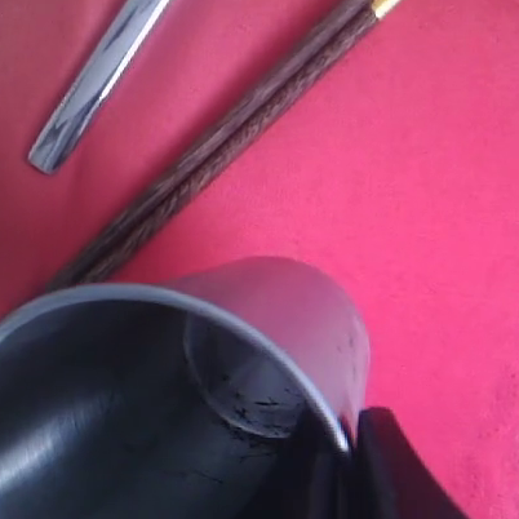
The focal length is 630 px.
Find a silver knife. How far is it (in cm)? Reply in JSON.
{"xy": [100, 78], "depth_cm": 20.8}
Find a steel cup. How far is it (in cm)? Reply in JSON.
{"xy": [138, 431], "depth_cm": 15.0}
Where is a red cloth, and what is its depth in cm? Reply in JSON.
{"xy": [513, 189], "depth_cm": 22.3}
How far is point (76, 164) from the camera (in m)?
0.213
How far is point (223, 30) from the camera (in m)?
0.210
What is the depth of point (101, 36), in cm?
20.8
